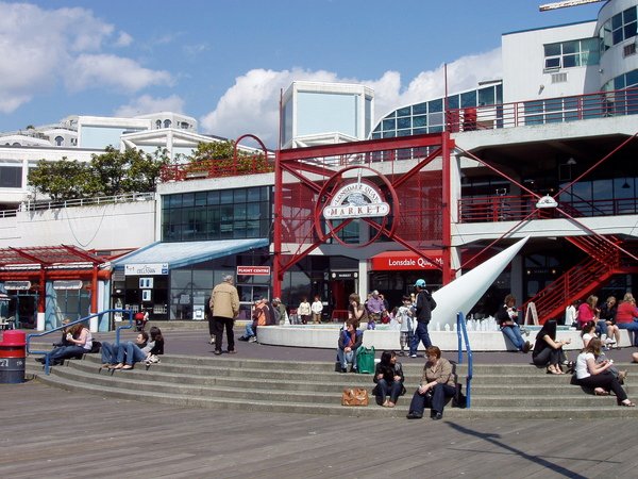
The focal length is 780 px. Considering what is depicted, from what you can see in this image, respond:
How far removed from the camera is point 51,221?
48.4 m

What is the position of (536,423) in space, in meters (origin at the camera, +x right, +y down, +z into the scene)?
(3.34, 2.82, 11.97)

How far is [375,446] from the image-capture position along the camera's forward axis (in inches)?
398

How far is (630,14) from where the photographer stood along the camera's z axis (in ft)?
115

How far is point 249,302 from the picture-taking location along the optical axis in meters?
38.7

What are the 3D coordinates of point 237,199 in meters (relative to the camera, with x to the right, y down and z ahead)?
(-4.30, -2.11, 41.16)

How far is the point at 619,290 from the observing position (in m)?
32.6

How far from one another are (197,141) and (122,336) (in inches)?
1767

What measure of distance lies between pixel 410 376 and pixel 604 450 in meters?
4.87

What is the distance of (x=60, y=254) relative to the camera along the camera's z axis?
3731 centimetres

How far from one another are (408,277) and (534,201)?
8.54 meters

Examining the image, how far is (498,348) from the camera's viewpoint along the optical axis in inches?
715

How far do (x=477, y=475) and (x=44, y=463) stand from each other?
4.92 meters

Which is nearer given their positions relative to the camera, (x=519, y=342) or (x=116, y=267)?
(x=519, y=342)

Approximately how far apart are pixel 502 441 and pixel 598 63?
34103mm

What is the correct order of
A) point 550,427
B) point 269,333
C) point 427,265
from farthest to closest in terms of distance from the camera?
point 427,265 > point 269,333 > point 550,427

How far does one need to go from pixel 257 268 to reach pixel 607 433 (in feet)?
94.3

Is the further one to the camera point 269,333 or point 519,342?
point 269,333

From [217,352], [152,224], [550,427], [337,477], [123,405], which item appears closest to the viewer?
[337,477]

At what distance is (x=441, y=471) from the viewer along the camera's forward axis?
8617mm

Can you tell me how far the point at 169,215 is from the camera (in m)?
43.8

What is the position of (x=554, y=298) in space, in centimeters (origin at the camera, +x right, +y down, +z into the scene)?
(908, 227, 3002)

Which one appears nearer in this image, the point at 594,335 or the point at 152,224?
the point at 594,335
